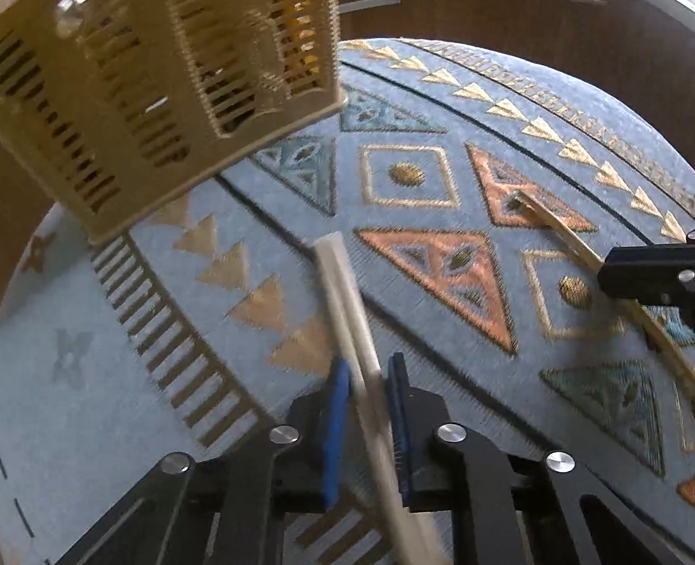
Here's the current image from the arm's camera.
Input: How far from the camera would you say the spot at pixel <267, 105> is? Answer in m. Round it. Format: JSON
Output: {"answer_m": 0.17}
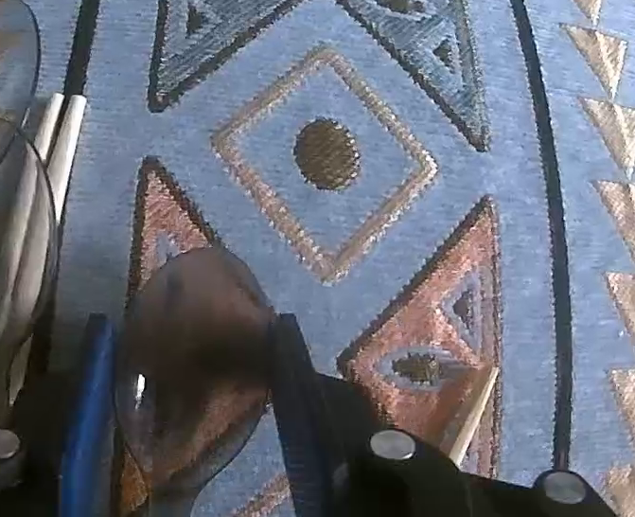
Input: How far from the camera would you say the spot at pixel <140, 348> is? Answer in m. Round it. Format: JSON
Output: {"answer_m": 0.12}
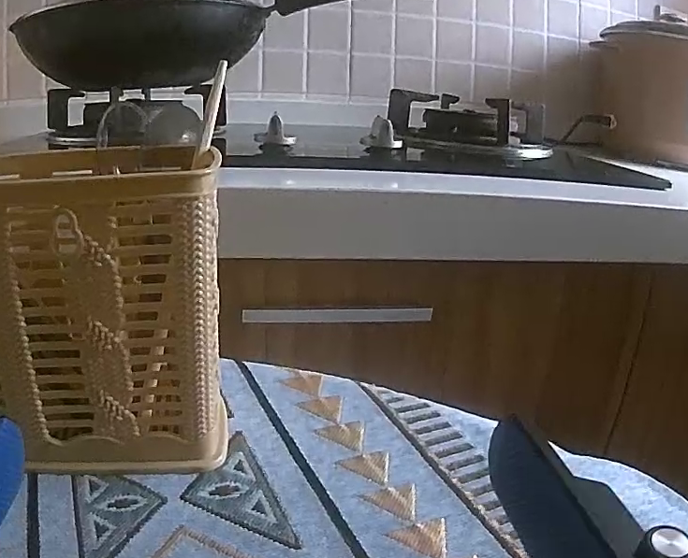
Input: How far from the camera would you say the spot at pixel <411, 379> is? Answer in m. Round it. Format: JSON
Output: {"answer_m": 0.46}
